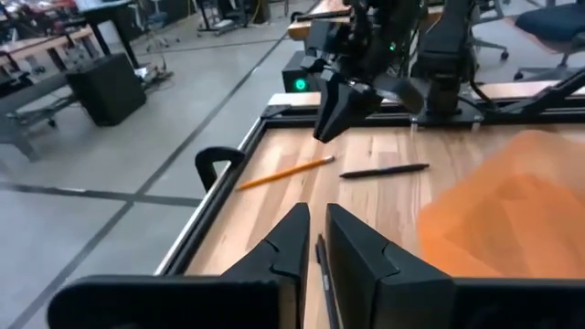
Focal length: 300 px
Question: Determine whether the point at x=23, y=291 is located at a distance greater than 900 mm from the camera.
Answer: Yes.

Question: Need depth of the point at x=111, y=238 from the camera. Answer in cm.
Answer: The estimated depth of the point at x=111, y=238 from the camera is 178.9 cm.

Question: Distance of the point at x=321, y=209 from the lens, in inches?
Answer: Measured from the camera, the point at x=321, y=209 is 17.7 in away.

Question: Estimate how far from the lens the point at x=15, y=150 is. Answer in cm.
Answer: In camera coordinates, the point at x=15, y=150 has a depth of 304.4 cm.

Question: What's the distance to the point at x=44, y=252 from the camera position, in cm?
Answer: The estimated depth of the point at x=44, y=252 from the camera is 178.9 cm.

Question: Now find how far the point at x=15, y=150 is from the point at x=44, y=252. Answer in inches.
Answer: The distance from the point at x=44, y=252 to the point at x=15, y=150 is 78.0 in.

